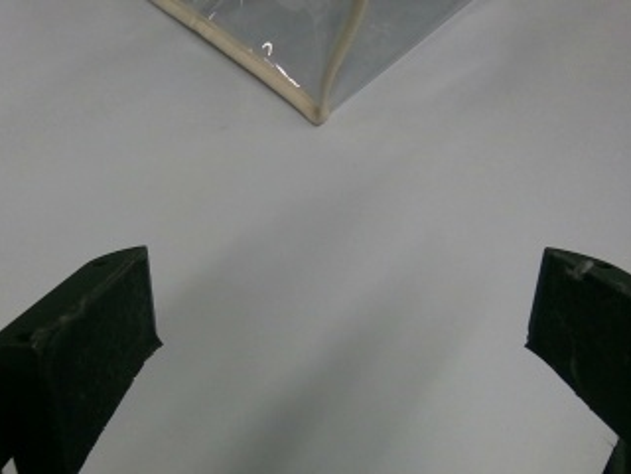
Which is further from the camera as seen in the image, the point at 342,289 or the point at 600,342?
the point at 342,289

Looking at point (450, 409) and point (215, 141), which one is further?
point (215, 141)

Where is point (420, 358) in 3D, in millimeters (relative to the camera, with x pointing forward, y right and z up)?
(206, 50, -58)

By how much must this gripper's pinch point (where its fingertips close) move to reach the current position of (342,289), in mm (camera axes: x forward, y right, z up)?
(104, 7, -19)

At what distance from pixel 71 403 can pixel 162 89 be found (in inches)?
9.27

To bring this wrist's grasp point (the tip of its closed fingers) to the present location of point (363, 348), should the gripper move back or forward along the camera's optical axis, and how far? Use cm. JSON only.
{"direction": "forward", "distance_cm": 9.1}

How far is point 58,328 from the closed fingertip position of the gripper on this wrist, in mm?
68

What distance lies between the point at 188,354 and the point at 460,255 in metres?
0.148

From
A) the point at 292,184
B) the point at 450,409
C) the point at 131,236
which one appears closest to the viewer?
the point at 450,409

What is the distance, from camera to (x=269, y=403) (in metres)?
0.189

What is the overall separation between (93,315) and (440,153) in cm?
23.2

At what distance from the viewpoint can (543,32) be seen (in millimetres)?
323

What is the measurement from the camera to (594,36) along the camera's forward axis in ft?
1.070

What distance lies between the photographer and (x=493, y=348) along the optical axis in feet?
0.696

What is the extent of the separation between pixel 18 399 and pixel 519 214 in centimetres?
25.0

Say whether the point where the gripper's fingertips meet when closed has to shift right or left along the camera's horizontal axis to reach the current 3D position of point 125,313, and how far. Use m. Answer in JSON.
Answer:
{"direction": "left", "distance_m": 0.043}

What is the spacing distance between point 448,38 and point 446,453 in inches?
10.61

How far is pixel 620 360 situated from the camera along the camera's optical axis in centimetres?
7.2

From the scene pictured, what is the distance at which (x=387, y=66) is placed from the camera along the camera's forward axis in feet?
0.955

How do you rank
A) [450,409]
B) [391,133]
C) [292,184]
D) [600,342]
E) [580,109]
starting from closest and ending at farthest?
[600,342], [450,409], [292,184], [391,133], [580,109]

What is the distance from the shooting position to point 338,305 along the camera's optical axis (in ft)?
0.699

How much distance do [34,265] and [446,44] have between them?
0.966 feet

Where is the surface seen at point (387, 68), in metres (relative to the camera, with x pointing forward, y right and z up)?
(0.290, 0.048, 0.114)

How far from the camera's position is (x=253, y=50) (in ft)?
0.918

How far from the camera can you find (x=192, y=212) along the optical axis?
227 mm

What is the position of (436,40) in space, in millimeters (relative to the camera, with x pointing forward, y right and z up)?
(307, 86, 140)
